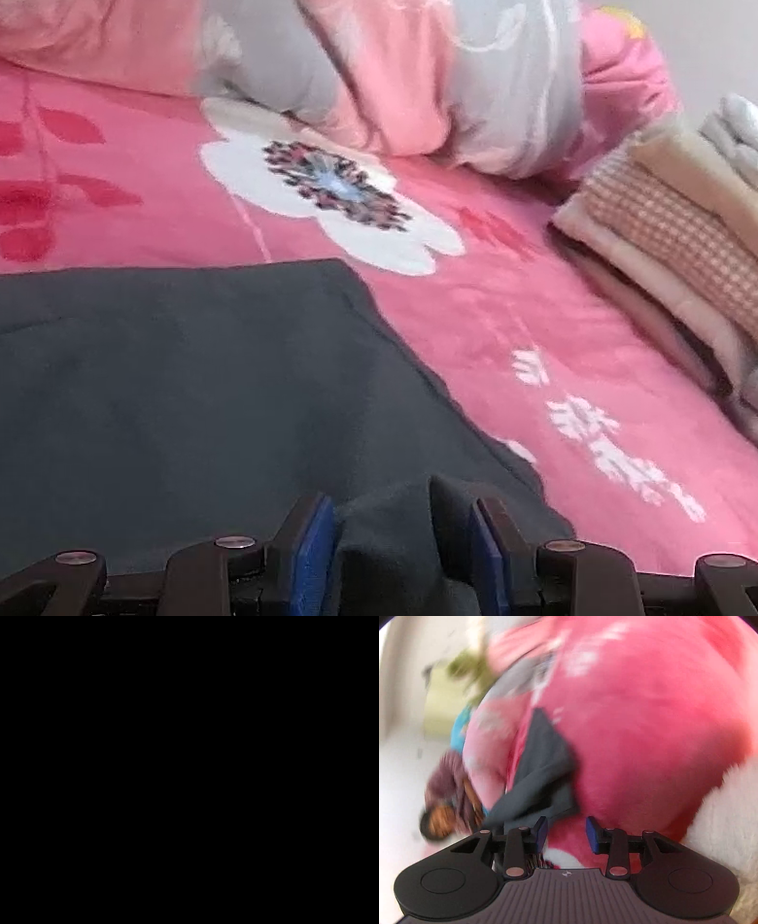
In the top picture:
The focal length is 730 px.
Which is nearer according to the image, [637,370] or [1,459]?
[1,459]

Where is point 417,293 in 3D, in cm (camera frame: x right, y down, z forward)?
(2.5, -0.9, 48.0)

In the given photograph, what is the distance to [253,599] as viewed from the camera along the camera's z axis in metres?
0.094

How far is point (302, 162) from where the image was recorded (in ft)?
1.917

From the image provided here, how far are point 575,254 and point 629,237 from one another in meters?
0.083

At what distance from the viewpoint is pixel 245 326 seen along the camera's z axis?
32.6cm

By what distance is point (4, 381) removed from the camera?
216 millimetres

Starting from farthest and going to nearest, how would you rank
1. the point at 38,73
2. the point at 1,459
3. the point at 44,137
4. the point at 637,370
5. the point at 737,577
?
the point at 637,370
the point at 38,73
the point at 44,137
the point at 1,459
the point at 737,577

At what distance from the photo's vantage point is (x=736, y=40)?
1.560 metres

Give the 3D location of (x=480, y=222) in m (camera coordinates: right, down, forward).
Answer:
(0.100, -0.085, 0.717)

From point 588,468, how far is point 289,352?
18.8 cm

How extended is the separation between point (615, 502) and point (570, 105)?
546 mm

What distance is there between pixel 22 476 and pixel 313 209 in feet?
1.155

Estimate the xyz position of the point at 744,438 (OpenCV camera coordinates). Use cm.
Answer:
(33.5, 11.8, 60.5)

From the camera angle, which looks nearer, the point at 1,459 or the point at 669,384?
the point at 1,459

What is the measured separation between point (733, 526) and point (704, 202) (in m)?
0.340

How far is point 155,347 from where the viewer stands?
0.277 metres

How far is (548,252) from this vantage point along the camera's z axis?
760 mm

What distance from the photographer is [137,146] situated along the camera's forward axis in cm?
45.7

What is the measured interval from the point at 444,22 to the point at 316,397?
423 millimetres

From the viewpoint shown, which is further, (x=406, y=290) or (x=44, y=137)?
(x=406, y=290)

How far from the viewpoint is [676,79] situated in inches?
65.83

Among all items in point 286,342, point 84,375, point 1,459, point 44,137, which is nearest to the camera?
point 1,459
